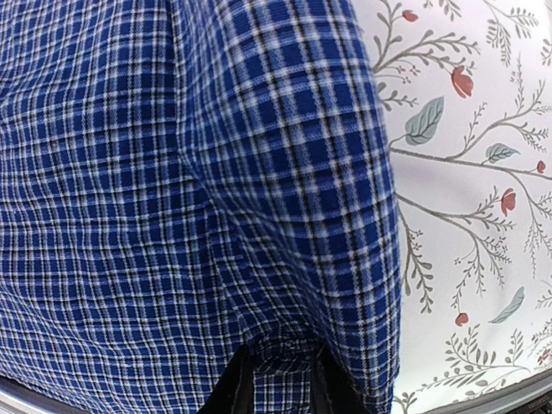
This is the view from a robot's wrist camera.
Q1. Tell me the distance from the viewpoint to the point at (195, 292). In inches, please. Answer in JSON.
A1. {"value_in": 3.5}

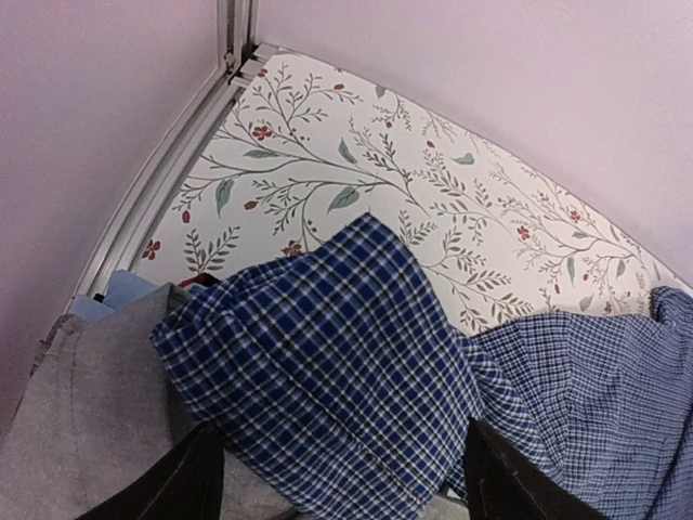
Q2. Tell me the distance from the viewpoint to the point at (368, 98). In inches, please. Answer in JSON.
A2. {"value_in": 13.2}

